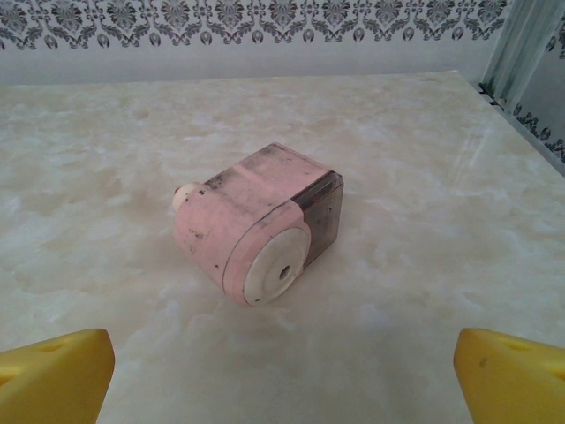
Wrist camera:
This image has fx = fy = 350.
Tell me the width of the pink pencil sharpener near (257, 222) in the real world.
0.087 metres.
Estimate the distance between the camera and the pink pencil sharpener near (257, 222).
0.169 metres.
